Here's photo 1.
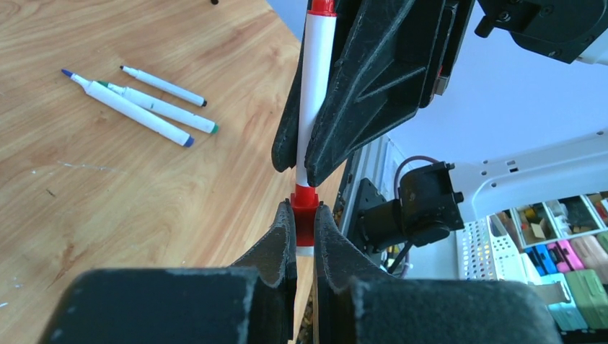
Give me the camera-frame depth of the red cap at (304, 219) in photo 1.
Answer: Approximately 13.1 centimeters
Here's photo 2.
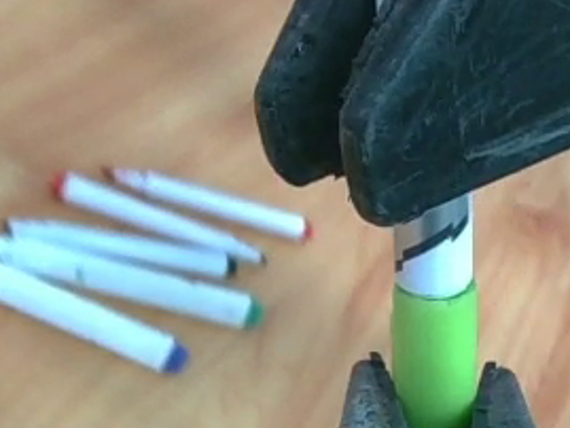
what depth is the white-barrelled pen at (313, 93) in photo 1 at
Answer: Approximately 11.4 centimeters
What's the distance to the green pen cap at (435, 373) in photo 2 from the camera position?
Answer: Approximately 11.3 centimeters
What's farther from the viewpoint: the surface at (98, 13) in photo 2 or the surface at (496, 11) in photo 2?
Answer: The surface at (98, 13) in photo 2
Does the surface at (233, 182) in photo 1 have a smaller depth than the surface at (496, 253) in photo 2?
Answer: Yep
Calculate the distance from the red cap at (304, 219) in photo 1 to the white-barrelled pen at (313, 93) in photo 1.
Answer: Approximately 5.1 centimeters
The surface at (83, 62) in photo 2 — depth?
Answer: Approximately 41.2 centimeters
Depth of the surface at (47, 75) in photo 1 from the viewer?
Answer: Approximately 24.1 centimeters
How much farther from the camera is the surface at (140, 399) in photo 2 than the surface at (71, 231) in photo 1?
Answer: 12.1 centimeters
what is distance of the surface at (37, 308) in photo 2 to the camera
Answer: Approximately 33.1 centimeters
